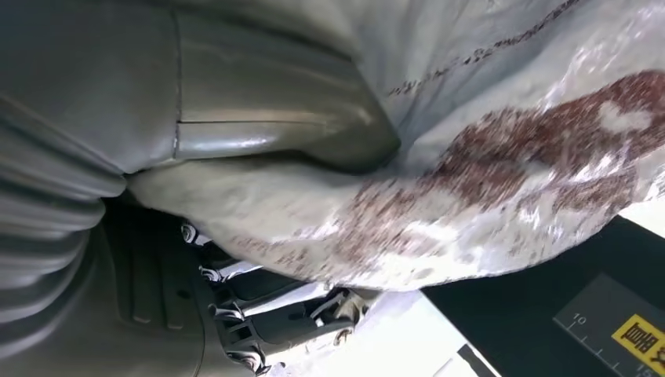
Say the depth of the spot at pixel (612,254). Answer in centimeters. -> Maybe 21.5 centimeters.
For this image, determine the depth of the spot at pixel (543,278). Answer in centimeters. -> Maybe 22.6 centimeters.
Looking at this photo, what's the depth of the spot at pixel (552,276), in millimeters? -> It's 224 millimeters away.
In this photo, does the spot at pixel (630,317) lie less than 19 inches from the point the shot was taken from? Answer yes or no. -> Yes
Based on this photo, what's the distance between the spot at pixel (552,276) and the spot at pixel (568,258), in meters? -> Just about 0.016 meters.
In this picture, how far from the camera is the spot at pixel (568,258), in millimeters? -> The spot at pixel (568,258) sits about 225 millimeters away.
